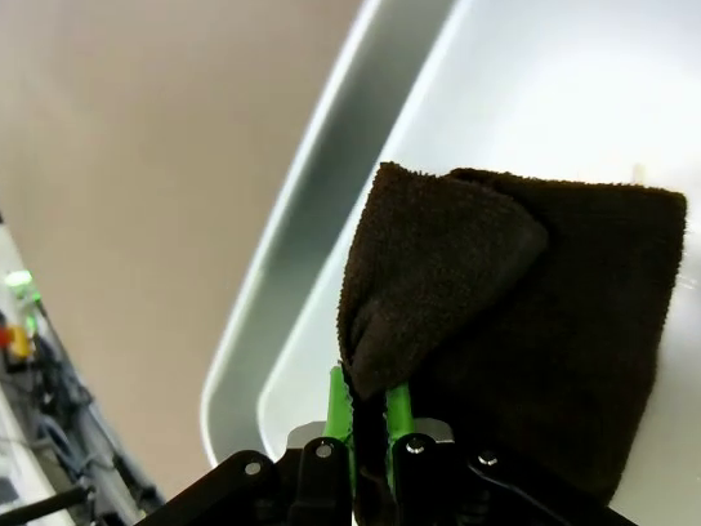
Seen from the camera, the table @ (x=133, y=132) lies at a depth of 264 millimeters.
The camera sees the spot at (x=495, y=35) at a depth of 140 millimeters.
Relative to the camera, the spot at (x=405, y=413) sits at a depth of 112 millimeters.
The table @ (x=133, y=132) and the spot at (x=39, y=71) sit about 225 millimeters from each other.
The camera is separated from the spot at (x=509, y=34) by 137 millimeters.
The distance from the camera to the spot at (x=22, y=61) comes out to 398 millimeters.
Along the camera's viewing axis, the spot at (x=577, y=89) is 129 millimeters out.
